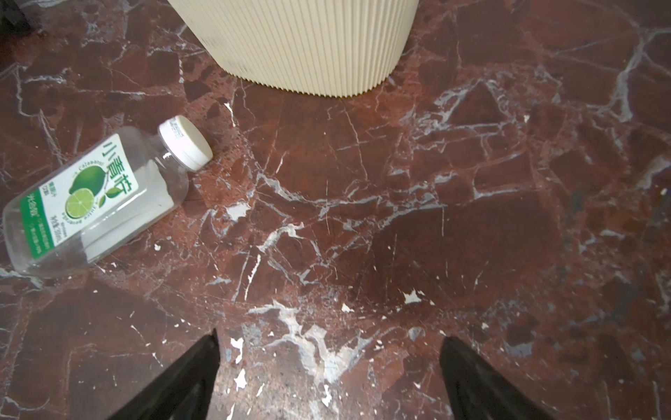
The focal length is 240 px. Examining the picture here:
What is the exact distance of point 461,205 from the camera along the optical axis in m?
0.186

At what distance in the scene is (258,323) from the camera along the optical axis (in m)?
0.186

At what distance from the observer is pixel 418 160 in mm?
197

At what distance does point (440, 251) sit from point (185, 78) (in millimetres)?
286

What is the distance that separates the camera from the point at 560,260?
0.170 metres

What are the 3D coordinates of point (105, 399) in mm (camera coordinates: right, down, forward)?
(-177, 140, 188)

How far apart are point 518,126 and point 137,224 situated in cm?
32.0

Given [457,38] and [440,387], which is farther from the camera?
[457,38]

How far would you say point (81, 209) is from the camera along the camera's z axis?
17.8cm

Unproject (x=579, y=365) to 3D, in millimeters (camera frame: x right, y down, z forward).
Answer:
(168, 96, 157)

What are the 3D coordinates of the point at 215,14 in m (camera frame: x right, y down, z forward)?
(-0.076, -0.126, 0.162)

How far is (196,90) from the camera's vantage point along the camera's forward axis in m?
0.238

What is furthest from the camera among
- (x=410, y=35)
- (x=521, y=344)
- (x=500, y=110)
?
(x=410, y=35)

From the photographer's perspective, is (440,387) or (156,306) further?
(156,306)

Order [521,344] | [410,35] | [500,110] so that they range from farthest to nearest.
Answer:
[410,35], [500,110], [521,344]

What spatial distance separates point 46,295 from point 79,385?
0.271 ft

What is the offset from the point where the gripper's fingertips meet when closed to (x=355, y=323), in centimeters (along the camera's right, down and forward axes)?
(2.3, 2.8, 8.4)

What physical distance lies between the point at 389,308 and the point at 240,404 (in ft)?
0.424

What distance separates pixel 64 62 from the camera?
0.268 m

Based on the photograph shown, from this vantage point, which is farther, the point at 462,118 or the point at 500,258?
the point at 462,118

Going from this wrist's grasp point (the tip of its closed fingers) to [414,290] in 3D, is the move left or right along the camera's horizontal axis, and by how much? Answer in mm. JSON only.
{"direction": "right", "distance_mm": 67}

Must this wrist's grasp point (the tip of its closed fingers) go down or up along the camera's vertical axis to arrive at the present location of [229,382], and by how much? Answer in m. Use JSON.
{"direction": "down", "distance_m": 0.071}

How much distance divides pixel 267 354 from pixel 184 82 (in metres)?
0.255

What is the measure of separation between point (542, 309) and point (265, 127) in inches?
10.03

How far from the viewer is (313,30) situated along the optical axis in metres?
0.152

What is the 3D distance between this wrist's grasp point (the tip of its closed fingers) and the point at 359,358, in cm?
9.6

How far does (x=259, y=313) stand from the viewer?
0.187 metres
